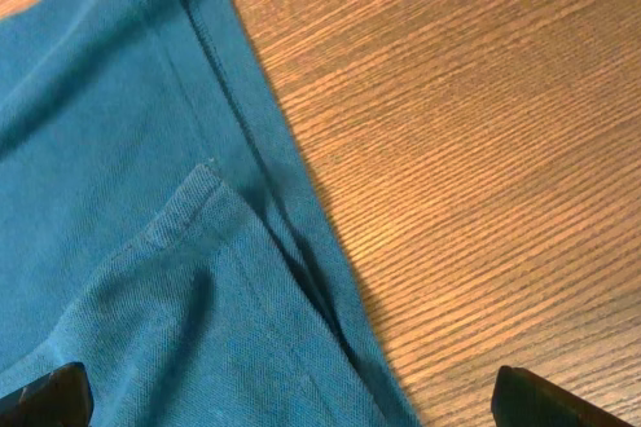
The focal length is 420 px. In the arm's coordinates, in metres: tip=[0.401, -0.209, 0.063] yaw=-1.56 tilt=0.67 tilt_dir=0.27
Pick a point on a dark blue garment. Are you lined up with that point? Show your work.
Dark blue garment: pixel (114, 243)
Where the gripper would land if it went straight down: (339, 359)
Error right in the image ≈ -0.106 m
Error up in the image ≈ 0.050 m
Image right, in the arm's axes = (cos(yaw), sin(yaw)) = (cos(-1.56), sin(-1.56)) = (0.011, -1.000)
Image up, in the arm's axes = (-sin(yaw), cos(yaw)) = (1.000, 0.011)
Move = error right × image right + error up × image up = -0.106 × (0.011, -1.000) + 0.050 × (1.000, 0.011) = (0.049, 0.107) m
Goal = tip + move = (0.401, -0.209) + (0.049, 0.107) = (0.450, -0.102) m
Length of the move = √(0.049² + 0.107²) = 0.118 m
Lined up (within 0.02 m)? 0.118 ≥ 0.02, so no
